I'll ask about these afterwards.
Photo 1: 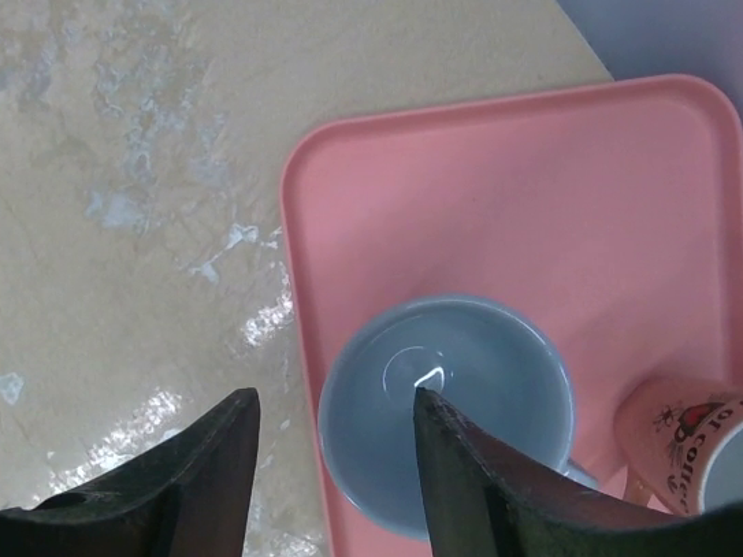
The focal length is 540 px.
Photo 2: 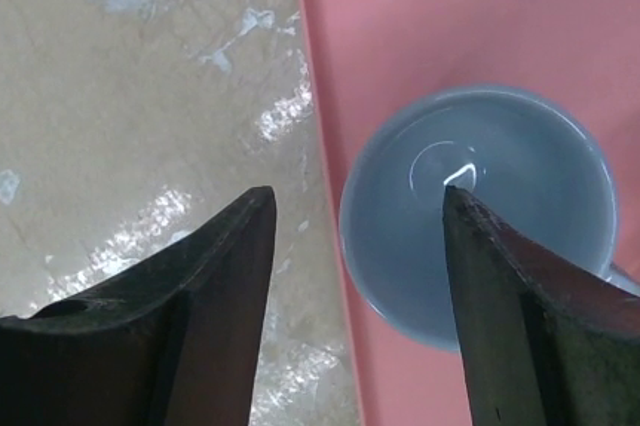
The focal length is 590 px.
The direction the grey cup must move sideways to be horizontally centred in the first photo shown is left.
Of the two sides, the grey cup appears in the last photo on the right.
